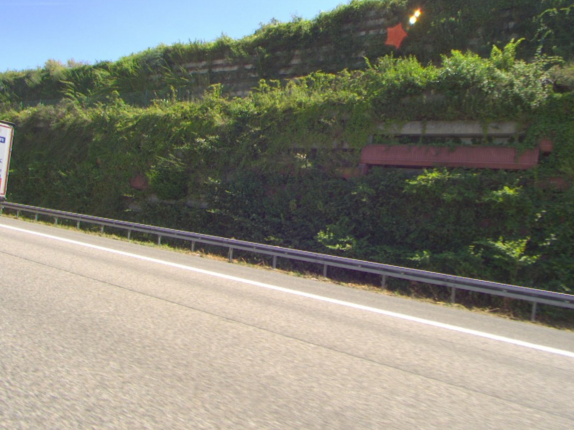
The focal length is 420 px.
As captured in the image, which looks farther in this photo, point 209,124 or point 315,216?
point 209,124

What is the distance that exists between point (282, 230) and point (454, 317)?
9.24 meters

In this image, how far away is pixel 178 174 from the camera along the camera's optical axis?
21600 mm

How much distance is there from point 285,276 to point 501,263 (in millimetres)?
6601

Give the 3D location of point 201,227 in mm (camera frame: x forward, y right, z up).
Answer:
(19637, -4023, -575)

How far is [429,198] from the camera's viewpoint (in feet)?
49.6

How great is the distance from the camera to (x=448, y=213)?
14.4 m

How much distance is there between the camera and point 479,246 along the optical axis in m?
14.2

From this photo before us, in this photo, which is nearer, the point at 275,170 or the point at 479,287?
the point at 479,287

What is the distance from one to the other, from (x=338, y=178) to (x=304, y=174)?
1.62 meters

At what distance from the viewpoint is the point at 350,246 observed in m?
14.5

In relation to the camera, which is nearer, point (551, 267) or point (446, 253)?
point (551, 267)

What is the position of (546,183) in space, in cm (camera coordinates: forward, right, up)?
(1353, 836, 96)

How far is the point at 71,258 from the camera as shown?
10.5 m

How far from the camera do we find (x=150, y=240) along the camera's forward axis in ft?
66.5

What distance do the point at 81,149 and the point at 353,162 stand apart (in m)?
18.7

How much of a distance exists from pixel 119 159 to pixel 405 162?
16.9m

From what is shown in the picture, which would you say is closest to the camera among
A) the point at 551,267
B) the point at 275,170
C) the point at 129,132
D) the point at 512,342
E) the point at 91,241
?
the point at 512,342

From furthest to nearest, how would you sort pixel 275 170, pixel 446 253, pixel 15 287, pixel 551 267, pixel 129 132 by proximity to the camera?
pixel 129 132, pixel 275 170, pixel 446 253, pixel 551 267, pixel 15 287

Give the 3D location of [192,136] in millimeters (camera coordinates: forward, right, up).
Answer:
(22389, -5054, 4020)

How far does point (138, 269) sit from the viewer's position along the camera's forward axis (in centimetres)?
1033

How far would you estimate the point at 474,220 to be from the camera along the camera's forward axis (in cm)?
1406

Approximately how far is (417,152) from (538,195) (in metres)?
4.37
